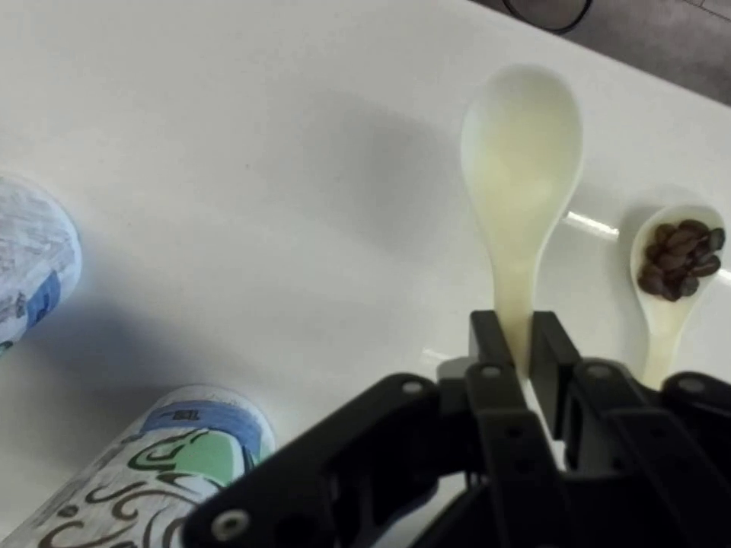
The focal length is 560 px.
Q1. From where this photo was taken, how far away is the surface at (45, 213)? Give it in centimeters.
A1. 22.7

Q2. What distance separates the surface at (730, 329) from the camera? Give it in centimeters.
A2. 22.1

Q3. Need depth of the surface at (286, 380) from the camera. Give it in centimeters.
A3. 25.4

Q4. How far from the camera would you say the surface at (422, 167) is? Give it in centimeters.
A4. 21.2

